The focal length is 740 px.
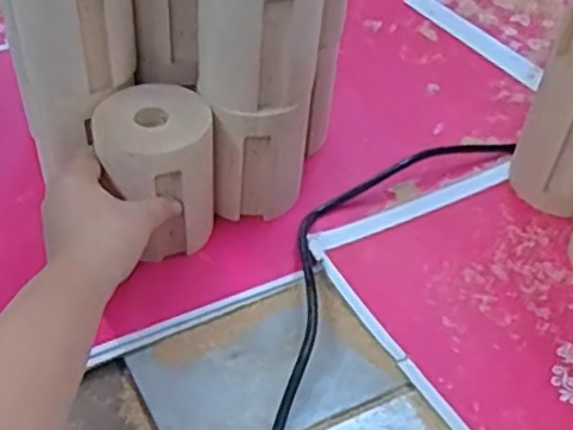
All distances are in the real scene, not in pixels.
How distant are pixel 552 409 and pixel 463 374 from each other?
0.05 m

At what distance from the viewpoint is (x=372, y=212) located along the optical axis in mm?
581

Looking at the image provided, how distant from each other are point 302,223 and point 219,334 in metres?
0.11

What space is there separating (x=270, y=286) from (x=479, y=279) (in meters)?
0.14

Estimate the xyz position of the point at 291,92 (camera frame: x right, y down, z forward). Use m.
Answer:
(0.003, -0.083, 0.508)

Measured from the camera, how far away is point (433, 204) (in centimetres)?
59.5

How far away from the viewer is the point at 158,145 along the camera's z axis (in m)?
0.47

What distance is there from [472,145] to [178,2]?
27.4cm

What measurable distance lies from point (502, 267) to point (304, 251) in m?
0.14

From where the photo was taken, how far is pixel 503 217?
1.922 ft

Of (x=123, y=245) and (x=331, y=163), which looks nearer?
(x=123, y=245)

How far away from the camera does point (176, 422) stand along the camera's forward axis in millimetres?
438

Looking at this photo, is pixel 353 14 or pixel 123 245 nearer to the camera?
pixel 123 245

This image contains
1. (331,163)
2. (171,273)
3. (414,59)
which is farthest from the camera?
(414,59)

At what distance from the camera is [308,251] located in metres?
0.53

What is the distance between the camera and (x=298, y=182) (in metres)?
0.59

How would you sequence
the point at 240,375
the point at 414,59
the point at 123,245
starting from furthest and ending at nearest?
the point at 414,59 → the point at 240,375 → the point at 123,245

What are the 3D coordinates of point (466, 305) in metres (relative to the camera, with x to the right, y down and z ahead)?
(0.120, 0.062, 0.520)

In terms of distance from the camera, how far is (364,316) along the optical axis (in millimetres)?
506

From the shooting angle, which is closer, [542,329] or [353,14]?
[542,329]

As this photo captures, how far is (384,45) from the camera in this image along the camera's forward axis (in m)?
0.75

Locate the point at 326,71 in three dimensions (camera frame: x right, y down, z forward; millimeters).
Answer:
(30, -110, 584)

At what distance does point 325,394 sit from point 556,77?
267mm
